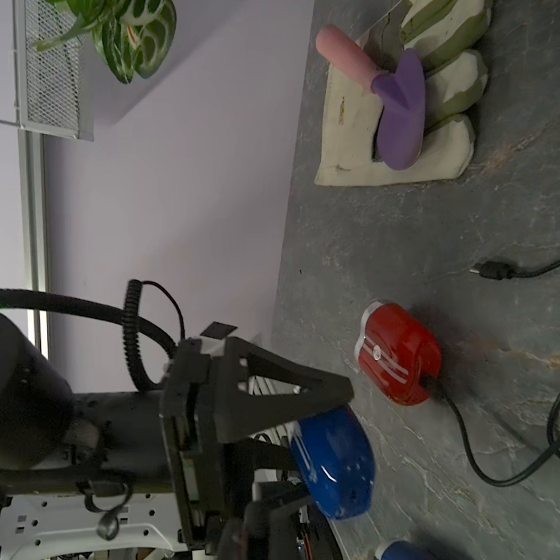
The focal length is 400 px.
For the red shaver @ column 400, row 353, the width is 6 cm.
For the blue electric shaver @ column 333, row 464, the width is 4 cm.
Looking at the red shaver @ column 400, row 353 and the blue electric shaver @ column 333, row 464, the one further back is the red shaver.
